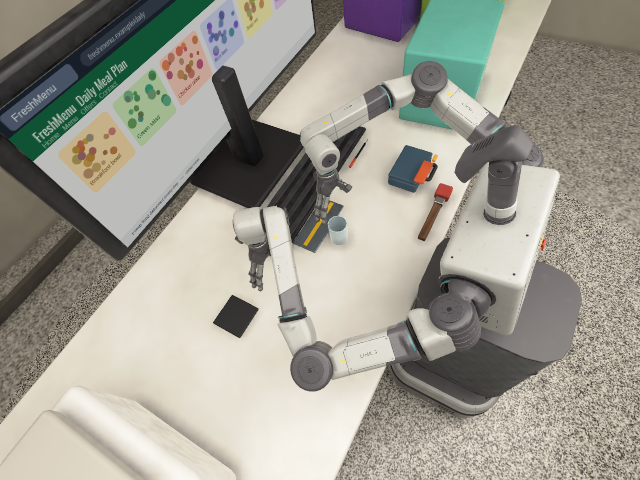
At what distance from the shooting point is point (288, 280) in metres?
0.92

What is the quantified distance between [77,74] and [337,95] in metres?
1.22

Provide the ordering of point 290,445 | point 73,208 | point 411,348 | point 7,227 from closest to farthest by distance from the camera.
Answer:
point 411,348 → point 73,208 → point 290,445 → point 7,227

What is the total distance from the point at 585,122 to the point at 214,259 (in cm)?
262.9

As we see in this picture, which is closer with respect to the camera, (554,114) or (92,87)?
(92,87)

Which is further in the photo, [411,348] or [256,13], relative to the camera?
[256,13]

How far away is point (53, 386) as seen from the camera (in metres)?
1.28

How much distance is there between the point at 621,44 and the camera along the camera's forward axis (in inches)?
113.17

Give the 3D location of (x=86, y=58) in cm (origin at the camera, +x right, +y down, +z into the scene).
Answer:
(-56.1, -43.6, 91.2)

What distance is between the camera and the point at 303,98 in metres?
1.89

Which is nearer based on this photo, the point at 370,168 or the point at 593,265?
the point at 370,168

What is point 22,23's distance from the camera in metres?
2.06

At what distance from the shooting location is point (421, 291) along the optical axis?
119.9cm

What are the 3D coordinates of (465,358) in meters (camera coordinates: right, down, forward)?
(0.506, 0.412, 1.321)

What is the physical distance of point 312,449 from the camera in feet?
3.62

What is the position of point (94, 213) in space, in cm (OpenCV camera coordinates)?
(-64.6, -7.6, 108.8)

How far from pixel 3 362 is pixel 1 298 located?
0.44 meters

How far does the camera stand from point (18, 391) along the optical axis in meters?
2.06

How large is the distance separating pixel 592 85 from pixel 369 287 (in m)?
2.63

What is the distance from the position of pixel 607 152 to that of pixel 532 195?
2.11 metres

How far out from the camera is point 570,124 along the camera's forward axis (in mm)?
2590

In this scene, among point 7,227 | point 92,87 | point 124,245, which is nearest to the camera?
point 92,87

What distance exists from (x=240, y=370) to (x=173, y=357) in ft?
0.80
